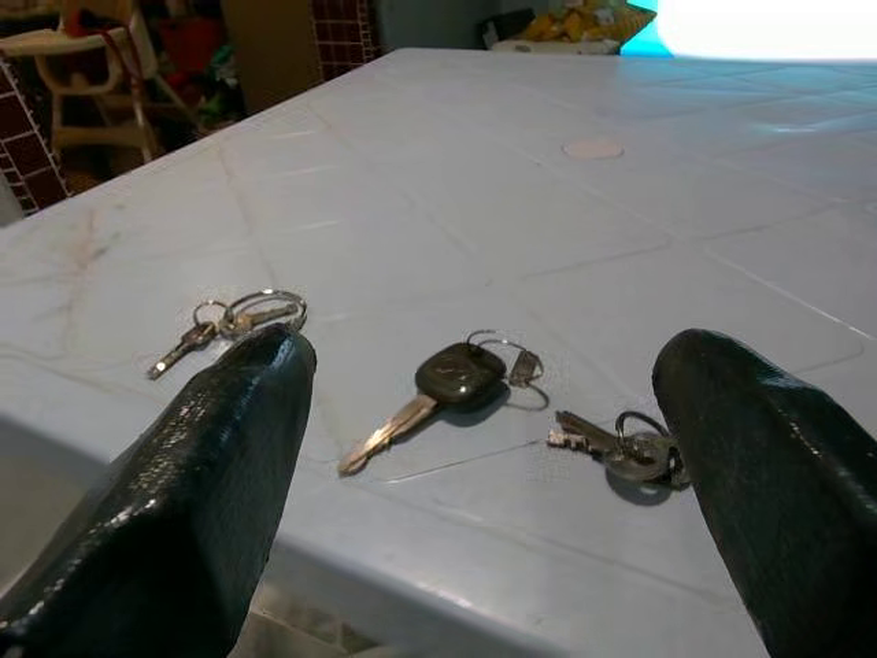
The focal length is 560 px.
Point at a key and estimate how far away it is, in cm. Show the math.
Location: (199, 336)
Edges: (156, 379), (212, 322)
Apparent size = √((212 − 156)² + (379 − 322)²) = 80 px
Physical size ≈ 3.8 cm
Depth = focal length × physical size / apparent size = 560 × 3.8 / 80 = 26.6 cm
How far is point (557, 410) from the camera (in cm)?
21.3
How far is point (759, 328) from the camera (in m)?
0.244
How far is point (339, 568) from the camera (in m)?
0.169
